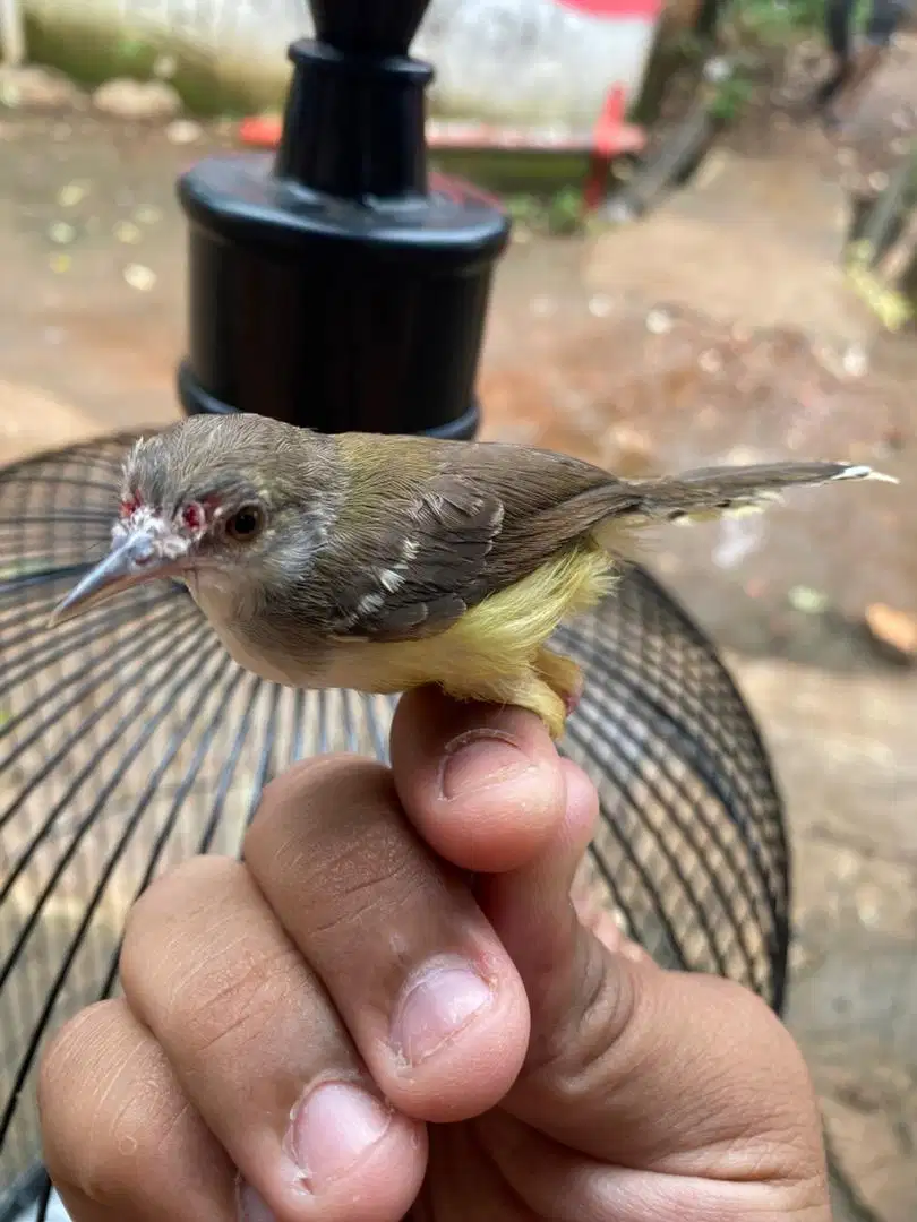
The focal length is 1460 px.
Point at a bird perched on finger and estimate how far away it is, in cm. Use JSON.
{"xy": [397, 548], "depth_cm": 19.3}
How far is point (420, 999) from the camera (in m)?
0.180
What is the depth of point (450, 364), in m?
0.219
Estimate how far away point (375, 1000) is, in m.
0.181
